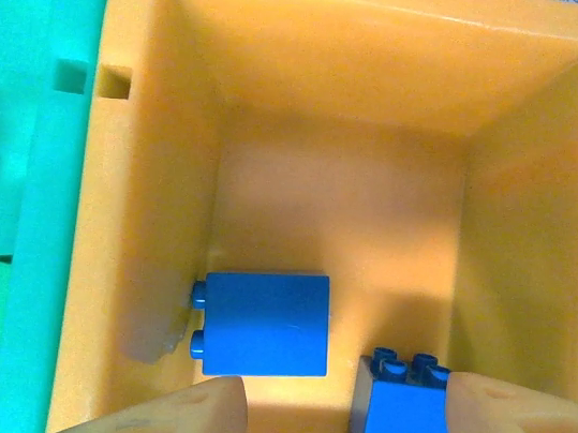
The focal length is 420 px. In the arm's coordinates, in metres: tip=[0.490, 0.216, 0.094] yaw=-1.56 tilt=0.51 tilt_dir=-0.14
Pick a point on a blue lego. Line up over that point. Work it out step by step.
Blue lego: at (410, 429)
Spot straight below the gripper: (335, 356)
Offset right in the picture ≈ 0.024 m
Offset up in the picture ≈ -0.023 m
Picture right, in the arm's axes = (cos(yaw), sin(yaw)) = (cos(-1.56), sin(-1.56)) = (0.011, -1.000)
Picture up, in the arm's axes = (-sin(yaw), cos(yaw)) = (1.000, 0.011)
Move = offset right × picture right + offset up × picture up = 0.024 × (0.011, -1.000) + (-0.023) × (1.000, 0.011) = (-0.023, -0.024) m
Goal = tip + move = (0.490, 0.216) + (-0.023, -0.024) = (0.467, 0.192) m
Distance to move = √((-0.023)² + (-0.024)²) = 0.033 m
Lined up already (within 0.02 m)? 0.033 ≥ 0.02, so no
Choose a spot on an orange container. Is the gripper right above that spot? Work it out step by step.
Orange container: at (350, 54)
Spot straight below the gripper: (335, 356)
Offset right in the picture ≈ 0.004 m
Offset up in the picture ≈ 0.086 m
Picture right, in the arm's axes = (cos(yaw), sin(yaw)) = (cos(-1.56), sin(-1.56)) = (0.011, -1.000)
Picture up, in the arm's axes = (-sin(yaw), cos(yaw)) = (1.000, 0.011)
Move = offset right × picture right + offset up × picture up = 0.004 × (0.011, -1.000) + 0.086 × (1.000, 0.011) = (0.086, -0.003) m
Goal = tip + move = (0.490, 0.216) + (0.086, -0.003) = (0.576, 0.213) m
Distance to move = √(0.086² + (-0.003)²) = 0.086 m
Lined up (within 0.02 m)? 0.086 ≥ 0.02, so no
